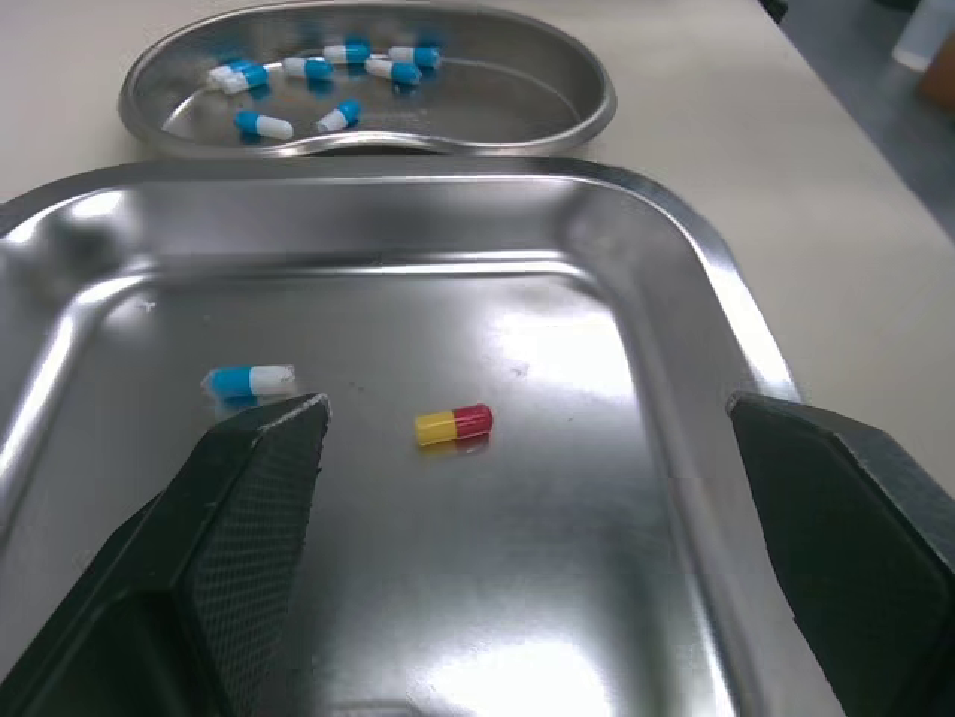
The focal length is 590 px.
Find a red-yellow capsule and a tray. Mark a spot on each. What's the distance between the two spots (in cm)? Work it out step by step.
Red-yellow capsule: pixel (469, 421), depth ≈ 14.7 cm
Tray: pixel (518, 88), depth ≈ 25.2 cm
Offset in the image plane ≈ 13.5 cm
Depth offset = 25.2 − 14.7 = 10.5 cm
Distance = √(offset in the image plane² + depth offset²) = √(13.5² + 10.5²) = 17.1 cm
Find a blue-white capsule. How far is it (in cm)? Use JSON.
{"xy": [403, 73], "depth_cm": 25.4}
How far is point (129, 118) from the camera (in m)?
0.200
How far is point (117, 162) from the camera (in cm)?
20.9
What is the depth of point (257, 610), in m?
0.070
